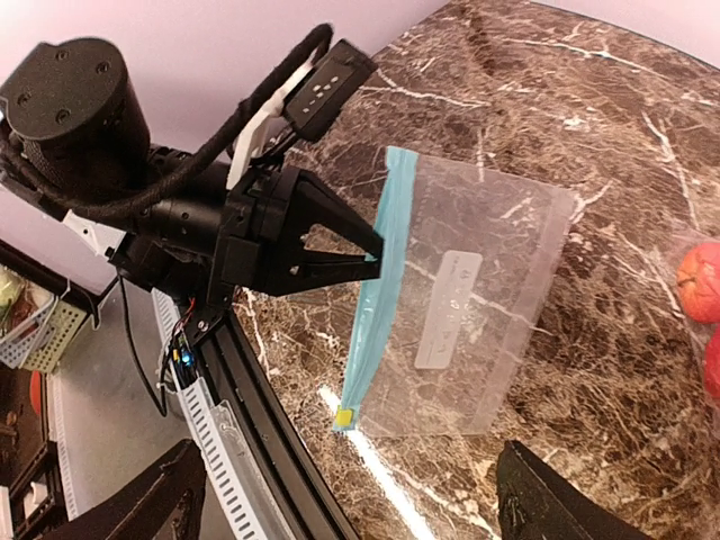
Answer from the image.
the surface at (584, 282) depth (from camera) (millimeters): 301
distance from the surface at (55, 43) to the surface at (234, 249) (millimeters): 537
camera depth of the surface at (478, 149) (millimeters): 422
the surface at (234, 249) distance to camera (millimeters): 175
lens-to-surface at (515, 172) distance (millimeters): 386
